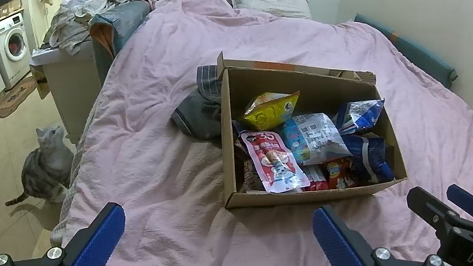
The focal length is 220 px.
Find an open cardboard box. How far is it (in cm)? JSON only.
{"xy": [303, 197], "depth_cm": 25.5}
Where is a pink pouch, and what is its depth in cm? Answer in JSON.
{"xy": [273, 163], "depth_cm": 27.0}
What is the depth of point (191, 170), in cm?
35.0
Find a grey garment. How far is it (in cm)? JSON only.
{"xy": [200, 113], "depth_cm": 40.7}
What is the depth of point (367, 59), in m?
0.797
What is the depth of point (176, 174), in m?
0.343
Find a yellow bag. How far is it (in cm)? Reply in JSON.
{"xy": [271, 113], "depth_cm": 30.5}
